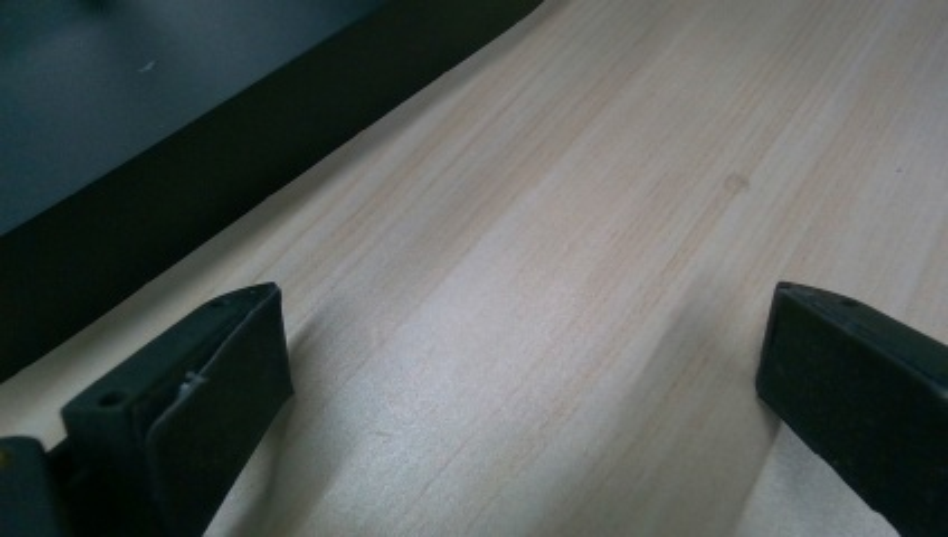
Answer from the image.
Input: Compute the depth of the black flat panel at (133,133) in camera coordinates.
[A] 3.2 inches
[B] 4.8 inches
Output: B
